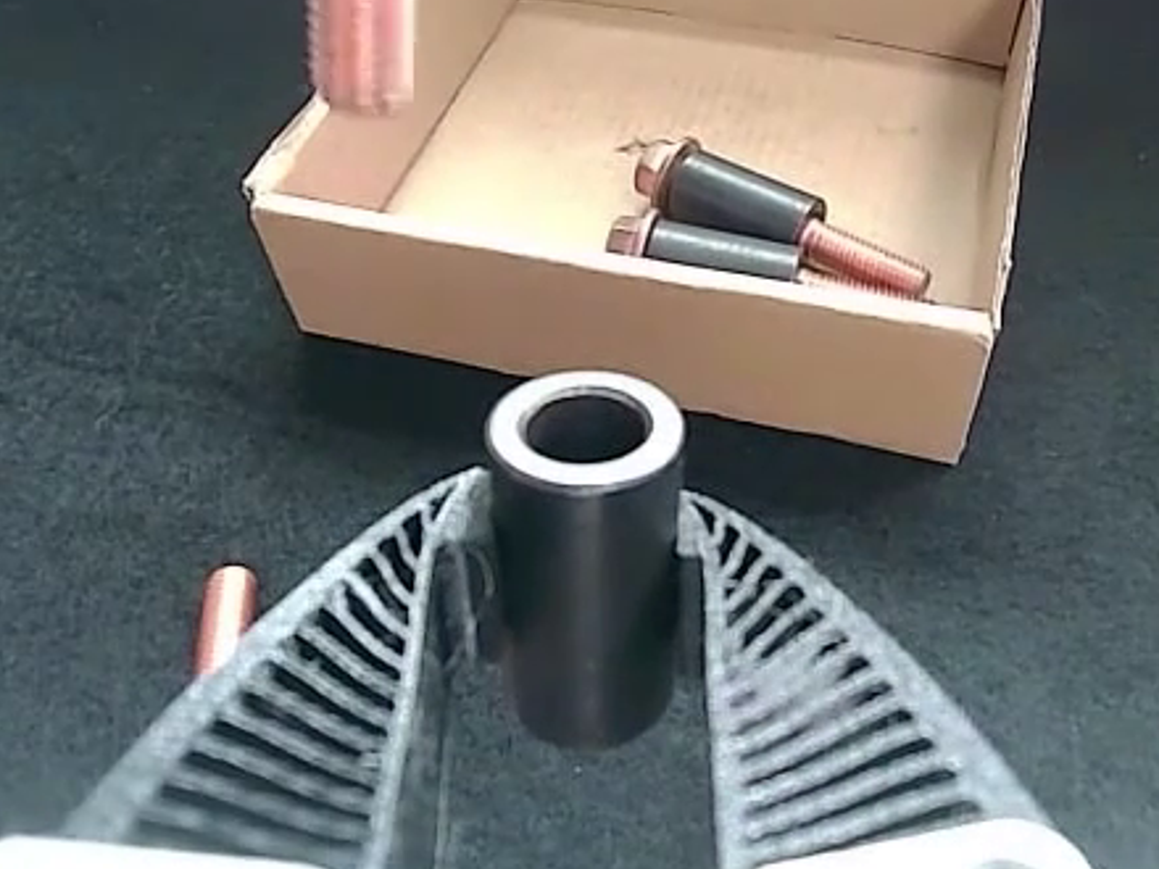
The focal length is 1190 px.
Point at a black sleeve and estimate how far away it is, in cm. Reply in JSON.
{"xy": [580, 572], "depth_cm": 11.2}
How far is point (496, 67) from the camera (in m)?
0.329
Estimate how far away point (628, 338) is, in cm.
23.8
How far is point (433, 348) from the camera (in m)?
0.258
